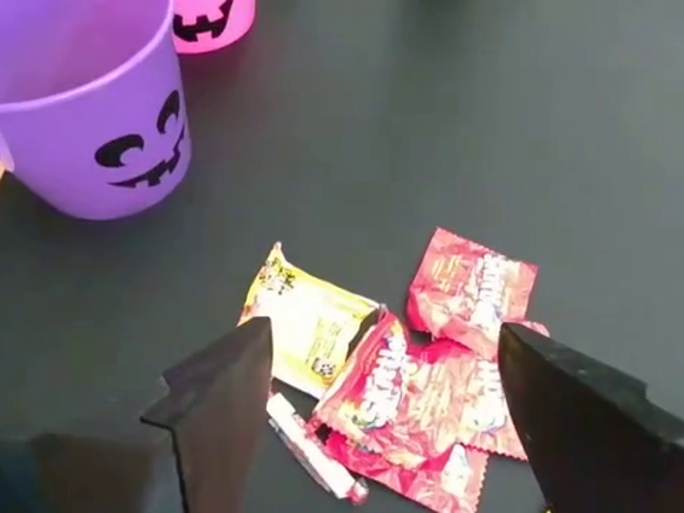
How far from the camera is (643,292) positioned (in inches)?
11.89

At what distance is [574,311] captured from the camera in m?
0.294

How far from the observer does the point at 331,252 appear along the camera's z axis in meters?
0.309

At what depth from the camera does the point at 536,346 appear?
0.087 metres

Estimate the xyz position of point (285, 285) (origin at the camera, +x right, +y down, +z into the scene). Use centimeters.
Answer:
(-3.4, 1.8, 28.1)

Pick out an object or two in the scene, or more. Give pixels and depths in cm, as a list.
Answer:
- pale stick (311, 451): 24.1 cm
- yellow packet (305, 321): 26.9 cm
- purple bucket (60, 100): 21.3 cm

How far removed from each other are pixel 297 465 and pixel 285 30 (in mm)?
361

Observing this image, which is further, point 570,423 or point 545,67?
point 545,67

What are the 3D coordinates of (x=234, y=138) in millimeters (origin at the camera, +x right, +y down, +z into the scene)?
(-82, -90, 355)

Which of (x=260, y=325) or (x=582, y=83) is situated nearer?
(x=260, y=325)

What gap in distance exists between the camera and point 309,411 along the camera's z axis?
10.10 inches

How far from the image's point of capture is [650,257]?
316mm

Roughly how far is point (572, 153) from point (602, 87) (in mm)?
90

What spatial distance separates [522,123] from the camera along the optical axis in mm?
373

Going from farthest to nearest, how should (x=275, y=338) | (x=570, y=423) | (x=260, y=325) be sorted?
(x=275, y=338)
(x=260, y=325)
(x=570, y=423)

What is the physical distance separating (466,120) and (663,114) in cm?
17.2

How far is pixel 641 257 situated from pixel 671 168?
3.73 inches

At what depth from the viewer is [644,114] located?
0.383 meters
